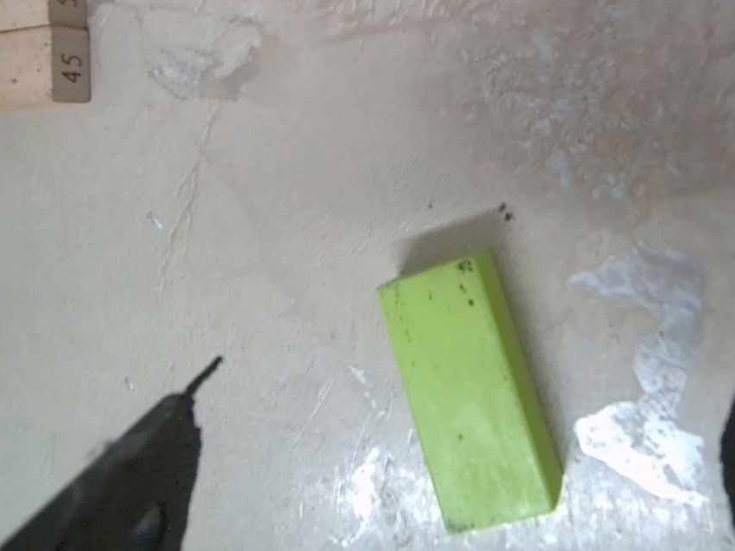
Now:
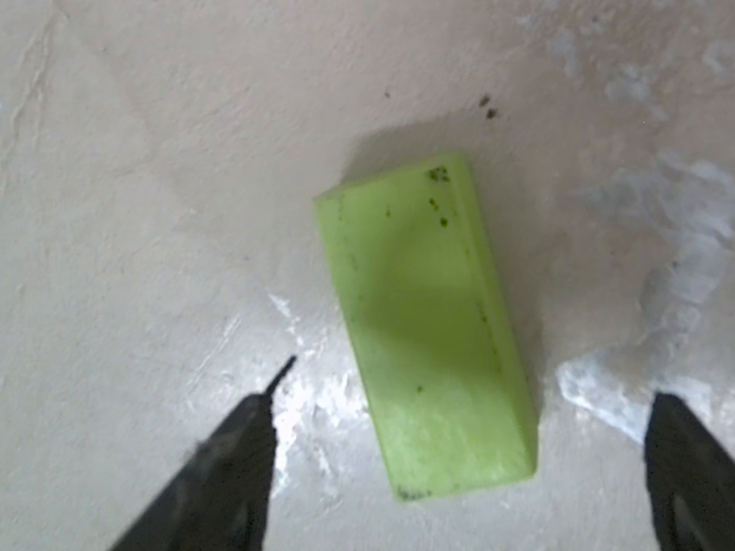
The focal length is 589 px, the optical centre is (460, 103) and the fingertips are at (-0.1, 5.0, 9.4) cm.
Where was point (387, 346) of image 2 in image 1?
[434, 403]
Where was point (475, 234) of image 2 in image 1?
[495, 311]
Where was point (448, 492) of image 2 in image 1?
[487, 525]
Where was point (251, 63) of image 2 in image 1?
[333, 187]
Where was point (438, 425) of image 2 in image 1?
[476, 467]
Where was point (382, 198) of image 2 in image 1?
[425, 285]
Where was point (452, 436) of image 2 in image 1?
[487, 476]
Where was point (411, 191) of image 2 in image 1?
[446, 279]
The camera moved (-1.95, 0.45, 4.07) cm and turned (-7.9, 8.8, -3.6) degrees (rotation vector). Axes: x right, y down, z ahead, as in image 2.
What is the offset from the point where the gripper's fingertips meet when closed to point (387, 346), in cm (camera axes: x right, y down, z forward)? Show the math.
Same point in image 1: (434, 403)
Lens distortion: small
With the camera's turn undone = (434, 403) rotated by (7.9, -8.8, 3.6) degrees = (330, 307)
Parallax in x = 330 − 387 = -57 px
Pixels from centre = 330 − 460 = -130 px
Depth = (focal length × move right − pixels from centre × move ahead) / parallax = (589 × (-1.95) − (-130) × 4.07) / (-57) = (-1148.55 − (-529.1)) / (-57) = -619.45 / (-57) = 10.9 cm
Right of the camera ≈ -1.3 cm
Down from the camera ≈ 4.2 cm
Offset = (right, down, depth) − fingertips = (-1.3, 4.2, 10.9) − (-0.1, 5.0, 9.4) = (-1.2, -0.8, 1.5) cm
Between the fingers? no
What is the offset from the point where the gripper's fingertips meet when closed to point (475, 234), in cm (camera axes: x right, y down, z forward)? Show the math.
Same point in image 1: (495, 311)
Lens distortion: small
With the camera's turn undone = (495, 311) rotated by (7.9, -8.8, 3.6) degrees = (394, 223)
Parallax in x = 394 − 475 = -81 px
Pixels from centre = 394 − 460 = -66 px
Depth = (focal length × move right − pixels from centre × move ahead) / parallax = (589 × (-1.95) − (-66) × 4.07) / (-81) = (-1148.55 − (-268.62)) / (-81) = -879.93 / (-81) = 10.9 cm
Right of the camera = (x − centre x) × depth / focal length = (475 − 460) × 10.9 / 589 = 0.3 cm
Down from the camera = (y − centre y) × depth / focal length = (234 − 103) × 10.9 / 589 = 2.4 cm
Offset = (right, down, depth) − fingertips = (0.3, 2.4, 10.9) − (-0.1, 5.0, 9.4) = (0.4, -2.6, 1.5) cm
Between the fingers? no
